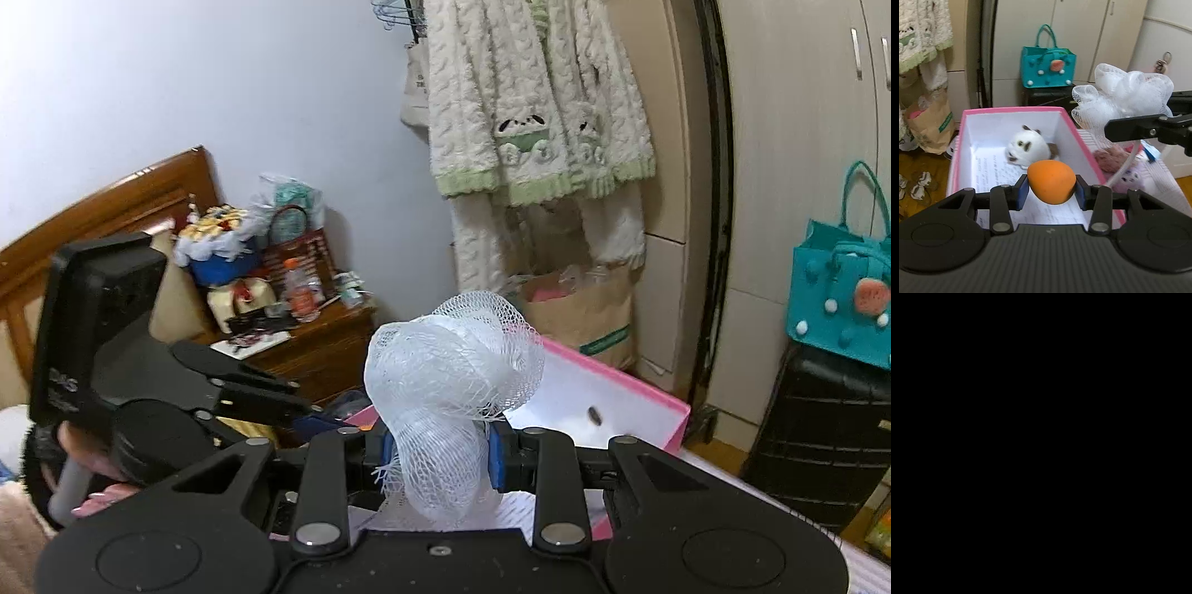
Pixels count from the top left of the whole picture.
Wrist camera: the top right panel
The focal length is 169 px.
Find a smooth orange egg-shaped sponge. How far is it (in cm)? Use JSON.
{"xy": [1051, 181], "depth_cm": 12.9}
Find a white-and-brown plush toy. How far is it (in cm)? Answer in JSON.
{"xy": [1029, 147], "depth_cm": 30.7}
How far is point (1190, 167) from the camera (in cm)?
115.7
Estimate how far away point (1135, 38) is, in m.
0.960
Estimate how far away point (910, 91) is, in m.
0.810
